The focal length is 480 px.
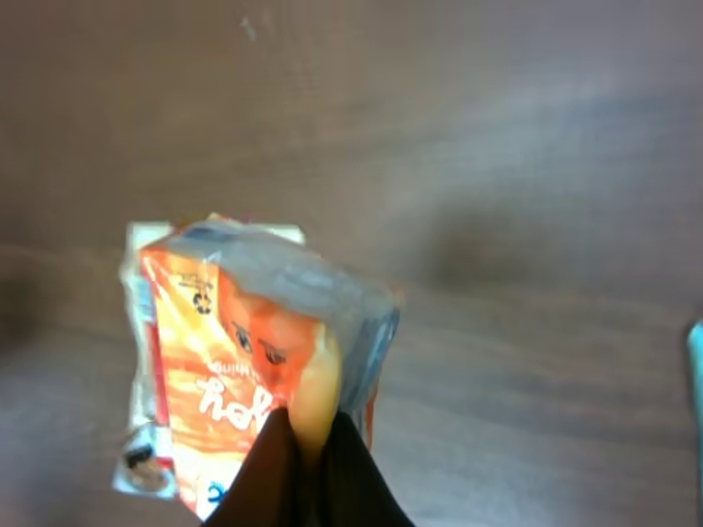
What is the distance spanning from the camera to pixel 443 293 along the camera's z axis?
31.7cm

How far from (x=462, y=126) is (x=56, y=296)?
384 millimetres

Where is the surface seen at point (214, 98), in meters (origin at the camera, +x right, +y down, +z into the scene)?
(-0.105, -0.126, 0.354)

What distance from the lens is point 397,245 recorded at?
323 mm

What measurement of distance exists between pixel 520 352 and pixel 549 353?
0.02m

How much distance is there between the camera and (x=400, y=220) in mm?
321

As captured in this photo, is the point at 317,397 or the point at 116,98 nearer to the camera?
the point at 317,397

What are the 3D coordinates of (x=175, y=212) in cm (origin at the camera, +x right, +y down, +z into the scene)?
(-14.3, -4.1, 37.5)

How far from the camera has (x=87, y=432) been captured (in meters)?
0.43

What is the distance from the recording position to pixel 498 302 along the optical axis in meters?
0.31

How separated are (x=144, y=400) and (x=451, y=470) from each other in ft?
0.85

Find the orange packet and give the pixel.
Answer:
(236, 365)

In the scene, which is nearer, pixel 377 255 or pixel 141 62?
pixel 377 255

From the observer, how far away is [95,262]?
406mm

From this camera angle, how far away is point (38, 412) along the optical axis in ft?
1.46

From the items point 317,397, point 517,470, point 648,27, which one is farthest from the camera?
point 517,470

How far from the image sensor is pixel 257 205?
35.1cm
